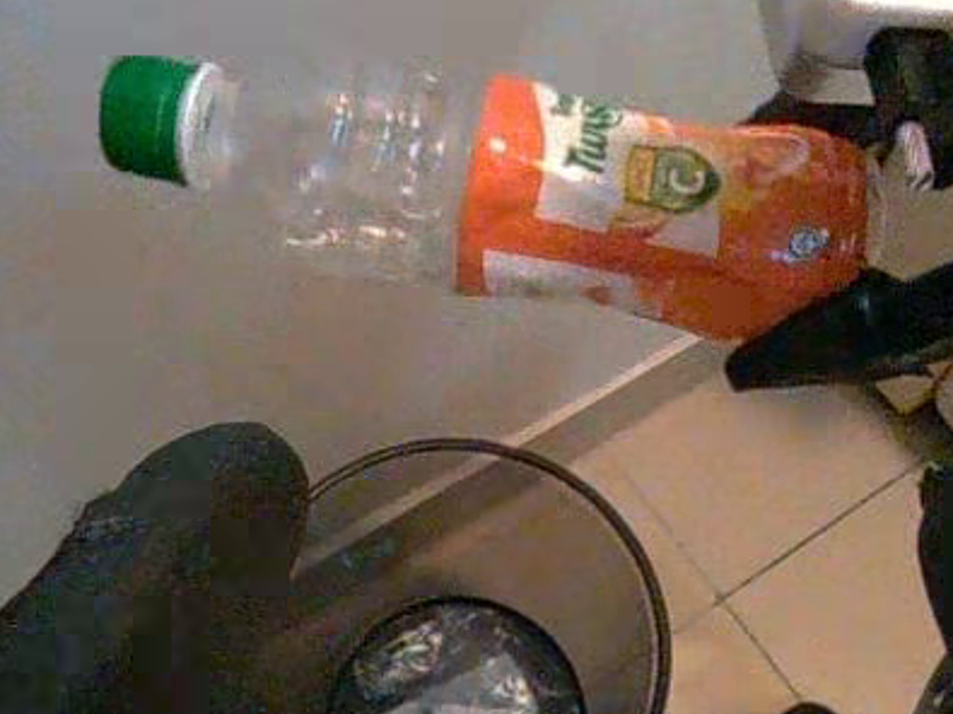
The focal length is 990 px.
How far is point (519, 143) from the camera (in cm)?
22.1
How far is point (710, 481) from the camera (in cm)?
87.4
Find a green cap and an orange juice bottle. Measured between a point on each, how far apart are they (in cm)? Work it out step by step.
Green cap: at (141, 90), depth ≈ 22.3 cm
Orange juice bottle: at (500, 186), depth ≈ 22.1 cm
Offset in the image plane ≈ 8.5 cm
Depth offset = 22.3 − 22.1 = 0.2 cm
Total distance = √(offset in the image plane² + depth offset²) = √(8.5² + 0.2²) = 8.5 cm
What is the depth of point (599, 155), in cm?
22.1
